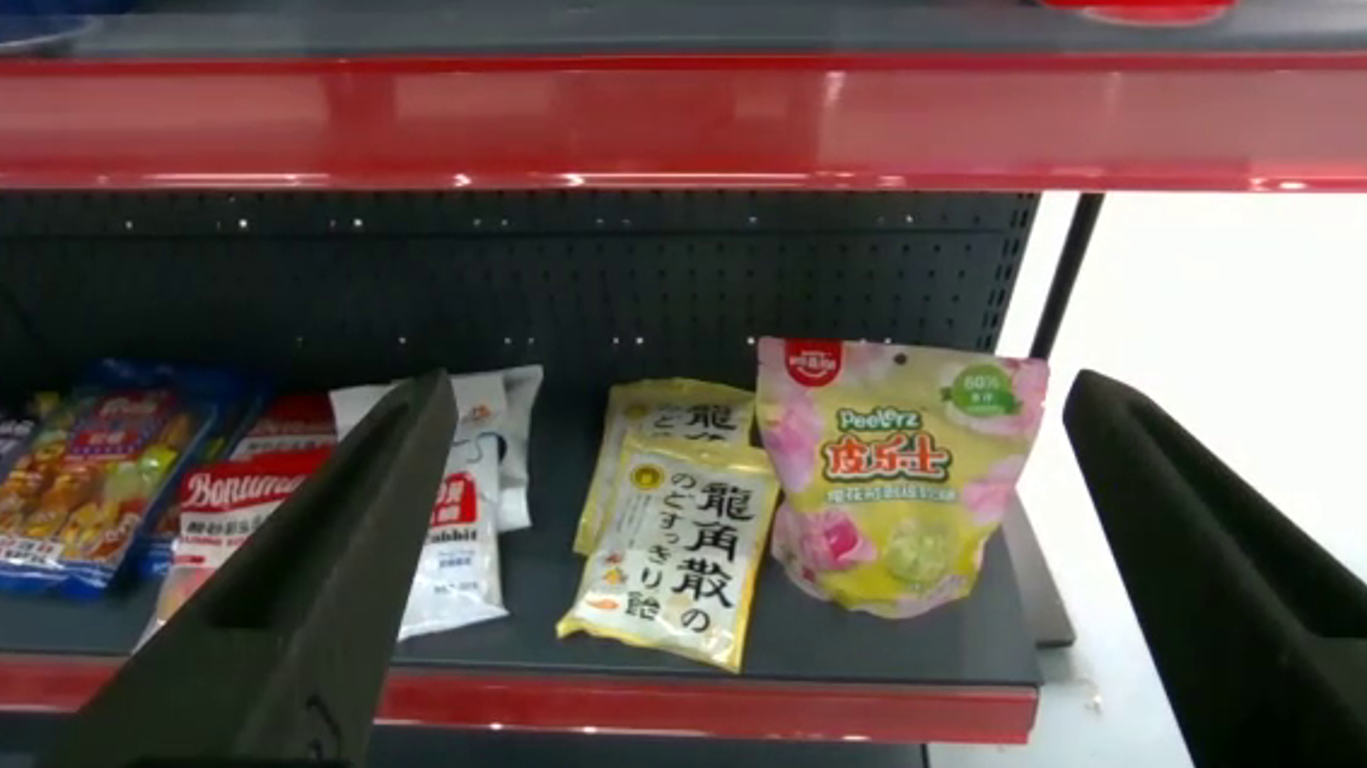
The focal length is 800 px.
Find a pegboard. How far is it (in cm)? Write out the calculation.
Location: (324, 288)
Edges: (3, 289), (1008, 289)
Size in pixels = 1008 - 3 = 1005 px
True size ≈ 88.4 cm
Distance from the camera = focal length · true size / size in pixels = 800 · 88.4 / 1005 = 70.4 cm
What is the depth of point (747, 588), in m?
0.583
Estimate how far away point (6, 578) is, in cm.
60.3
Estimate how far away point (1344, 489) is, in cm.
131.9
